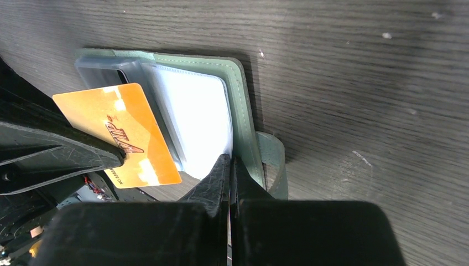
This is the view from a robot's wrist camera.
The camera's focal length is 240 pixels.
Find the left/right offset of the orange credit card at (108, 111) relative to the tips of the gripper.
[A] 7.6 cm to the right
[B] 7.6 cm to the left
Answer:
B
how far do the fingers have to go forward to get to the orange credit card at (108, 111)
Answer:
2.3 cm
